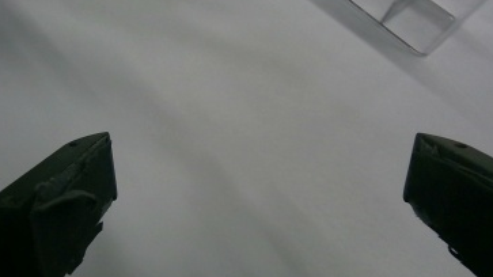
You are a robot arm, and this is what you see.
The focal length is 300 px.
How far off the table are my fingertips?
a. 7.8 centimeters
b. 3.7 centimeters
a
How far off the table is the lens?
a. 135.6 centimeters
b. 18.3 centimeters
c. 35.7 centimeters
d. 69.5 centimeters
b
